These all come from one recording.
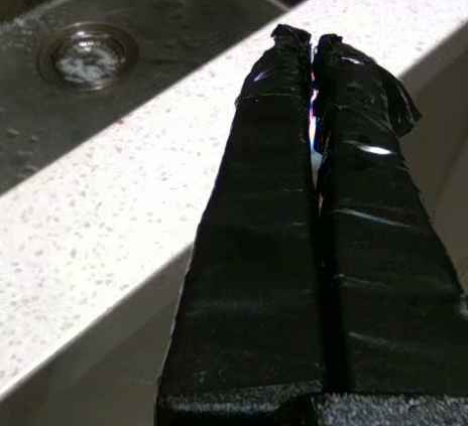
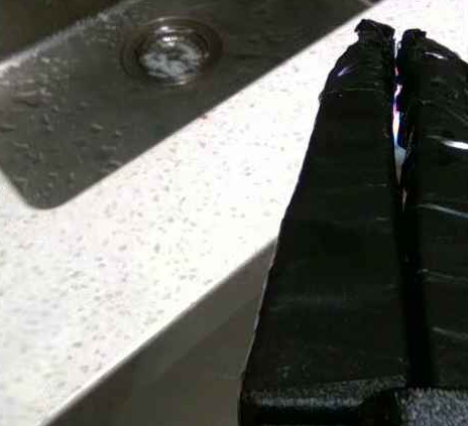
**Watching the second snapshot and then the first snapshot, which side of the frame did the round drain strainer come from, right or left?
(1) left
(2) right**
2

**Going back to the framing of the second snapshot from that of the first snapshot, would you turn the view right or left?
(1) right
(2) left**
2

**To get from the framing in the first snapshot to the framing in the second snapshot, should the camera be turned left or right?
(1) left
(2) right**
1

